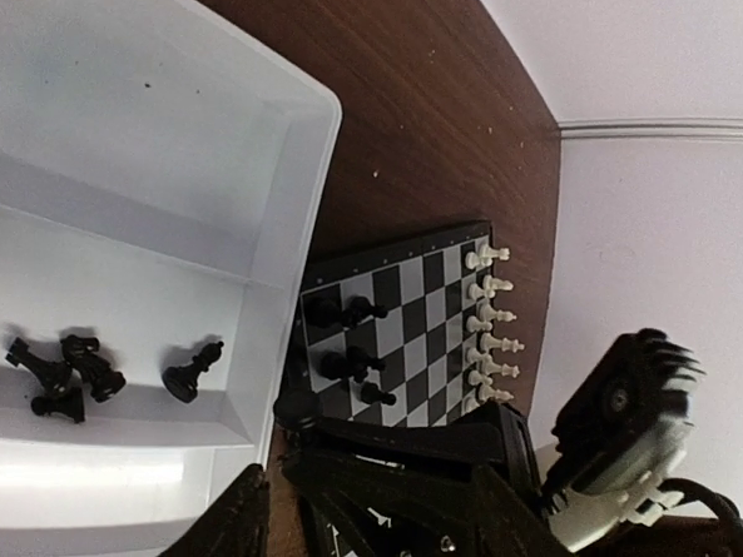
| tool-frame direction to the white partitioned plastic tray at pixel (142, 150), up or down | Up. |
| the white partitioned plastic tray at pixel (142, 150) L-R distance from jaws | 10.5 centimetres left. |
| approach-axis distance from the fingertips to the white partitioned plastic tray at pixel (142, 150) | 11.3 centimetres. |
